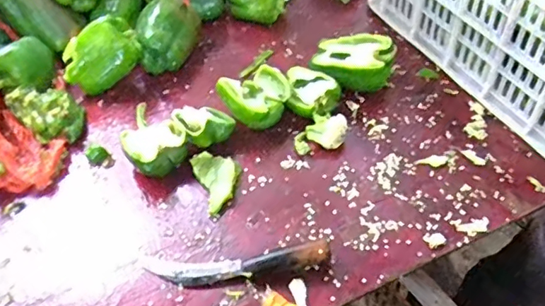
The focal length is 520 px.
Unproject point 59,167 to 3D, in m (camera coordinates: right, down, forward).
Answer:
(-0.265, 0.018, 0.671)

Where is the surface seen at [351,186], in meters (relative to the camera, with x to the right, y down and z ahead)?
(0.096, 0.041, 0.628)

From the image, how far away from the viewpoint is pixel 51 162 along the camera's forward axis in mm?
659

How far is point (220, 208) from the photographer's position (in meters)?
0.610

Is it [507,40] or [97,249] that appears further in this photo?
[507,40]

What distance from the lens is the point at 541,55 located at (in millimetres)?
619

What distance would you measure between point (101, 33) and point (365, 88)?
36.4cm

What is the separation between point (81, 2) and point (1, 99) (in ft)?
0.583

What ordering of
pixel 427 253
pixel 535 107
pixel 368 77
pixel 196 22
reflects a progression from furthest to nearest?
pixel 196 22 > pixel 368 77 > pixel 535 107 > pixel 427 253

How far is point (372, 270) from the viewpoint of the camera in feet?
1.803

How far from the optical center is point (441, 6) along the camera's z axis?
73.6 cm

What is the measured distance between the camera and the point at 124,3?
830 millimetres

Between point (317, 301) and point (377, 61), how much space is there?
0.346 m

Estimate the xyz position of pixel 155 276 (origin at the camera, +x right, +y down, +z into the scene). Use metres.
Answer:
(-0.124, 0.131, 0.555)

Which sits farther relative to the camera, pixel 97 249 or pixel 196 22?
pixel 196 22

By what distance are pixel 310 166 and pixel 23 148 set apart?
364 mm

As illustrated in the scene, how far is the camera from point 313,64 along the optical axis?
0.743 meters

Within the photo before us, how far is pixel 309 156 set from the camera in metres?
0.668

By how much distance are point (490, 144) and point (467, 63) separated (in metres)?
0.131

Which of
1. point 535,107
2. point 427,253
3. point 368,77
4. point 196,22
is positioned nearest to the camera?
point 427,253

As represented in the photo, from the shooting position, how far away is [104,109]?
2.424ft

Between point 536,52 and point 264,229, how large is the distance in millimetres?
390

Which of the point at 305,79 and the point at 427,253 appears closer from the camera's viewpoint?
the point at 427,253
